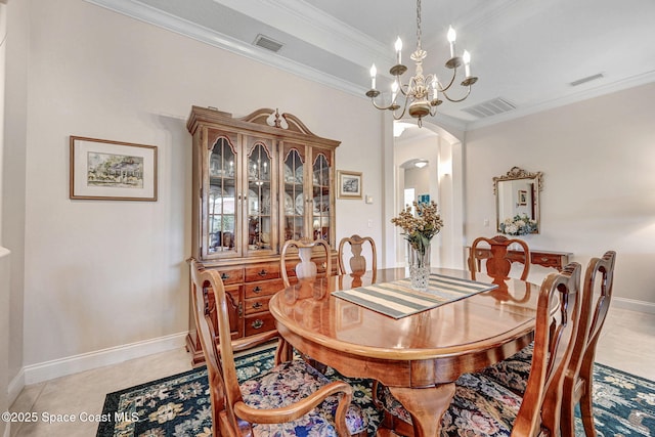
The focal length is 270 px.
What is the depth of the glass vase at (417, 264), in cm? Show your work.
Endpoints: (418, 248), (419, 290)
Real size ≈ 25.9 cm
Apparent size = √((419 − 418)² + (290 − 248)²) = 42 px
Depth = focal length × real size / apparent size = 270 × 25.9 / 42 = 166.5 cm
